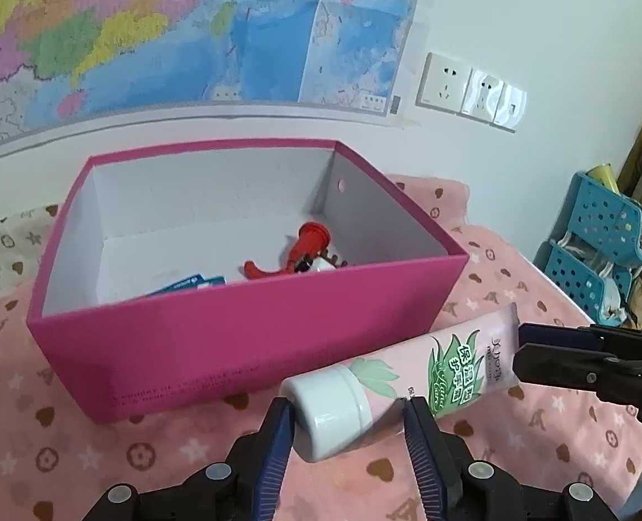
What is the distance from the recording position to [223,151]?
13.63 inches

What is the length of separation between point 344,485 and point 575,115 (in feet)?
2.69

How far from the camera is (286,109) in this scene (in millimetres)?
388

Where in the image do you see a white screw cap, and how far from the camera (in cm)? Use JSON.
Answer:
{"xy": [329, 413], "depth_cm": 10.3}

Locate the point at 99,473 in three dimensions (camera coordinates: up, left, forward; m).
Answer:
(-0.125, 0.145, 0.151)

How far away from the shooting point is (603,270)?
0.65m

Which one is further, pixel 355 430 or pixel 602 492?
pixel 602 492

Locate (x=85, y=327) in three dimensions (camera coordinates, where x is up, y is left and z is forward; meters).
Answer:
(-0.027, 0.117, 0.138)

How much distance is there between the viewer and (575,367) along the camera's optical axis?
0.455 ft

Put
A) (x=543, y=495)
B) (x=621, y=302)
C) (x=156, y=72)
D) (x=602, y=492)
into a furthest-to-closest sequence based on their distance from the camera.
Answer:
(x=621, y=302), (x=156, y=72), (x=602, y=492), (x=543, y=495)

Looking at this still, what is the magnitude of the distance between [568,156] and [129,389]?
2.935 ft

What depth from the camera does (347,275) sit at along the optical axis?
0.630ft

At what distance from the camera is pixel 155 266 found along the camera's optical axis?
0.32 meters

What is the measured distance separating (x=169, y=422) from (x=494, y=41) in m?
0.62

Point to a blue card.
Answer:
(188, 284)

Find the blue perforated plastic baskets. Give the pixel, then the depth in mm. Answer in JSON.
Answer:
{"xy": [594, 239], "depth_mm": 661}

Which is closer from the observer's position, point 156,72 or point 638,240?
point 156,72

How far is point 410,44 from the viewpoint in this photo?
0.38 metres

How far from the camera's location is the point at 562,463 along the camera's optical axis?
18.9 cm

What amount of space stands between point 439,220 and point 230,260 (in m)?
0.35
